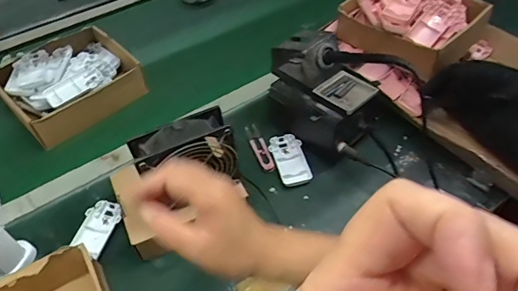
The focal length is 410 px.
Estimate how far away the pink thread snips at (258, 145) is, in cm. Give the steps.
Edge pixels: (248, 125), (271, 171)
Real size: about 8.5 cm
Size in pixels = sqrt((271 - 248)^2 + (171 - 125)^2) = 51 px
Depth = focal length * real size / size in pixels = 410 * 8.5 / 51 = 68.3 cm
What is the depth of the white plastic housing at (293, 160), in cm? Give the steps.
Edge pixels: (281, 135), (298, 185)
Real size: about 8.4 cm
Size in pixels = sqrt((298 - 281)^2 + (185 - 135)^2) = 53 px
Depth = focal length * real size / size in pixels = 410 * 8.4 / 53 = 65.0 cm
